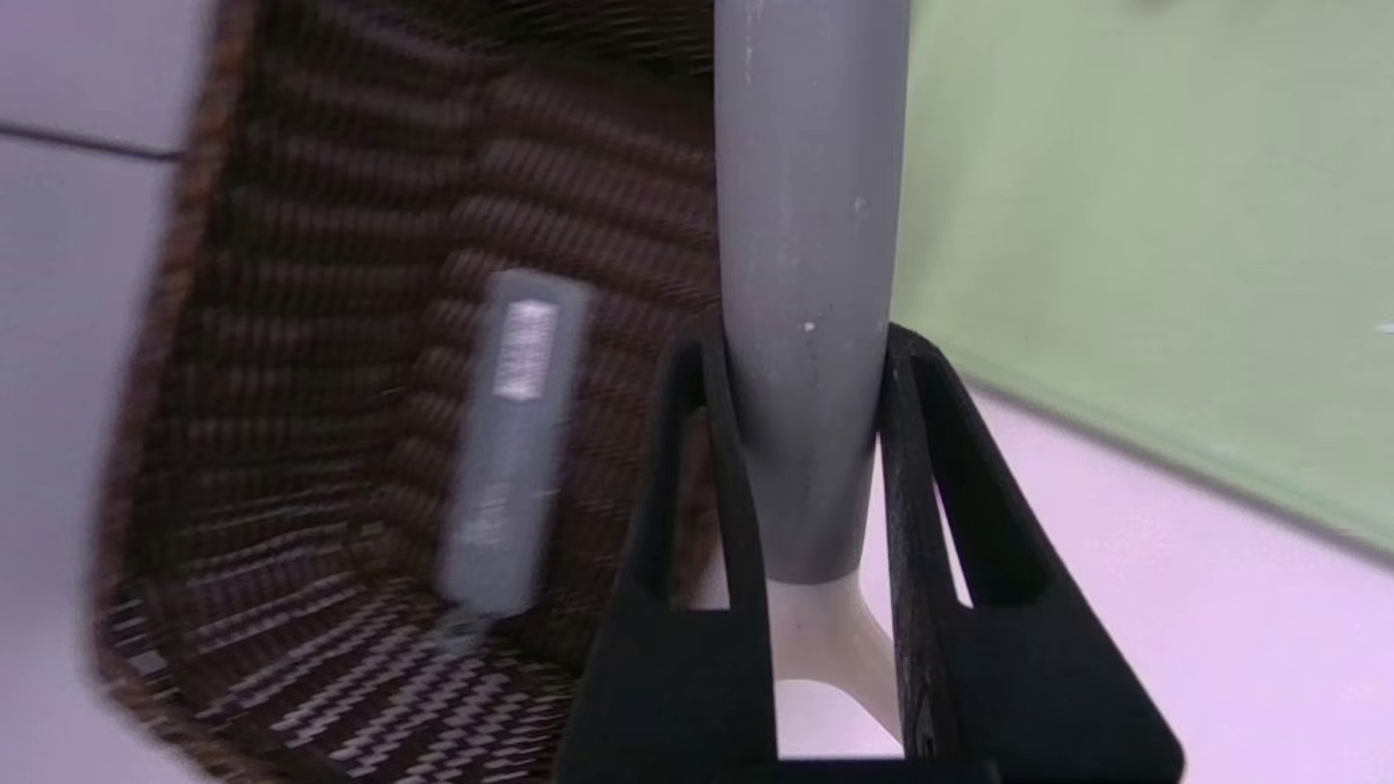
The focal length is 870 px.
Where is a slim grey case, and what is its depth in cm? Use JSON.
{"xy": [509, 443], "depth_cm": 31.7}
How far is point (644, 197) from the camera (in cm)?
31.7
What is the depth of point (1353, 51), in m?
0.242
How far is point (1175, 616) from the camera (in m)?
0.270
